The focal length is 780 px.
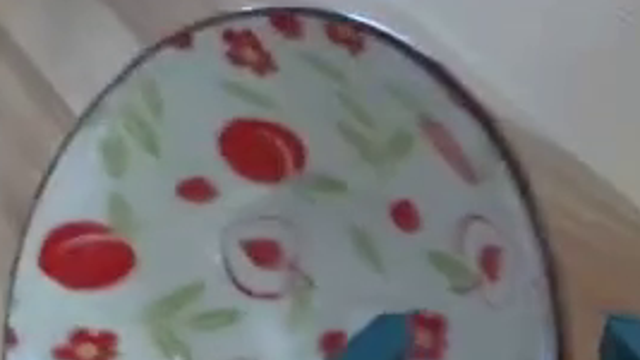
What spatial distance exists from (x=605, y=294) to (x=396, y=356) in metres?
0.085

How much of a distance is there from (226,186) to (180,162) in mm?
12

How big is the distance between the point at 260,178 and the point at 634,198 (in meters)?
0.082

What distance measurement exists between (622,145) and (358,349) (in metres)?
0.095

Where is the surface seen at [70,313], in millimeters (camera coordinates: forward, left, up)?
(180, 54, -29)

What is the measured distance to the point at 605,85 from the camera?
16.2 cm

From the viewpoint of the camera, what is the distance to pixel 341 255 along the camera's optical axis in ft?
0.595

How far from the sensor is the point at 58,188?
0.571 feet

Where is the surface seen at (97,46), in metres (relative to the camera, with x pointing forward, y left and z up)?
(0.260, 0.069, 0.042)

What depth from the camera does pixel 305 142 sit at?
0.171 meters

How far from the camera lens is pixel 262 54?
0.154 m

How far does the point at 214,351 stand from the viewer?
0.190 metres

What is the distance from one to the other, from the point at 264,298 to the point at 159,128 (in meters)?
0.047

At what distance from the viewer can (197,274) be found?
18.8cm

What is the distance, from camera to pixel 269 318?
189mm

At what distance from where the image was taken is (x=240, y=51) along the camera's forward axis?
155 millimetres

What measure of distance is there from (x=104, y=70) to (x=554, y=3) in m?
0.145

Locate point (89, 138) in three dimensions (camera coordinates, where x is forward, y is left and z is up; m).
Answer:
(0.171, 0.047, 0.009)
